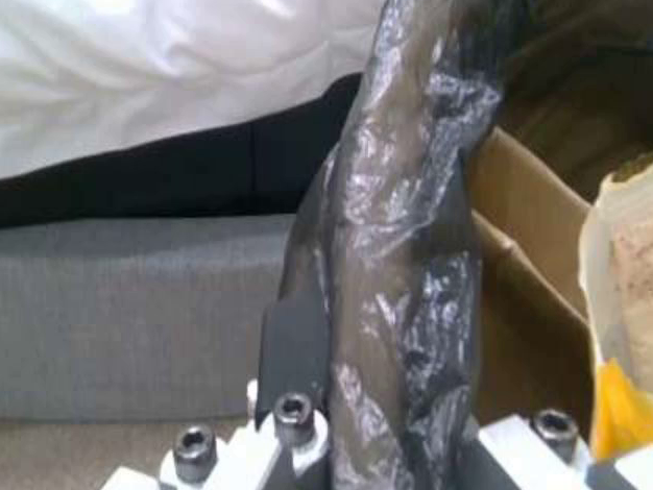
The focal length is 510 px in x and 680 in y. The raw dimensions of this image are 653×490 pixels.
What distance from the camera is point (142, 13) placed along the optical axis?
28.9 centimetres

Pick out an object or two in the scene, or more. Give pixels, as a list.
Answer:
- dark bag [401,234]

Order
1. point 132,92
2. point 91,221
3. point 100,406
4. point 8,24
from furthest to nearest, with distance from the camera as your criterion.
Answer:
point 100,406 → point 91,221 → point 132,92 → point 8,24

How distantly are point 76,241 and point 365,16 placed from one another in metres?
0.26

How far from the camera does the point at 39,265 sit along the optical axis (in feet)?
1.29

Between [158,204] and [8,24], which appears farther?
[158,204]

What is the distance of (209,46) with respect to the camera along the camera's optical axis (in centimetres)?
31.1

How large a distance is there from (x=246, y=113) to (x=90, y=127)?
10.3cm

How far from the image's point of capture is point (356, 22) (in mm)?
341

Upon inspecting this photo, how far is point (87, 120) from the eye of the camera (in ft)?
1.06

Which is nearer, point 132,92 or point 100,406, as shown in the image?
point 132,92

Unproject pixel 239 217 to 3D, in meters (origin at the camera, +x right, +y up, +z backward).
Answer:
(-0.075, 0.018, -0.437)

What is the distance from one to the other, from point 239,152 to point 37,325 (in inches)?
8.16

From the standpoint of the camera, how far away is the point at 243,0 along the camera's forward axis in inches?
11.87

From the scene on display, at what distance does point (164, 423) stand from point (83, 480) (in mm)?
84

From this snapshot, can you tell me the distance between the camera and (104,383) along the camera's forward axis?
469mm

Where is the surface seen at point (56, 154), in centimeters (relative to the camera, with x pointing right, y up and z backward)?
(-17.9, 4.5, -33.1)

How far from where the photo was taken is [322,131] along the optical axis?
43.6 centimetres
